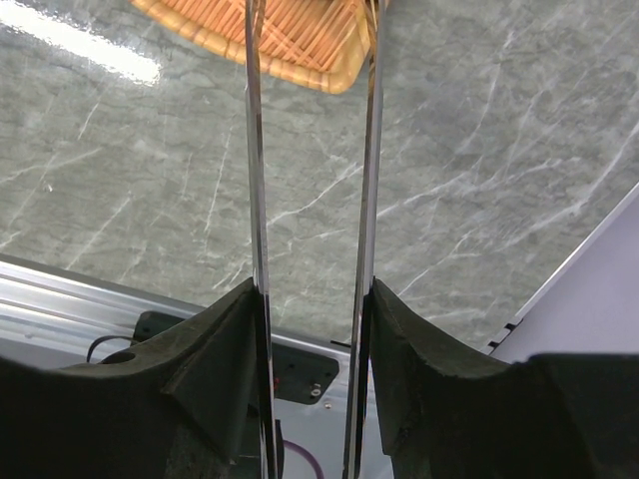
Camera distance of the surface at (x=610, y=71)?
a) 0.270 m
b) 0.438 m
a
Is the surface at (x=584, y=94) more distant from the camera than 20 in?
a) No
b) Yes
a
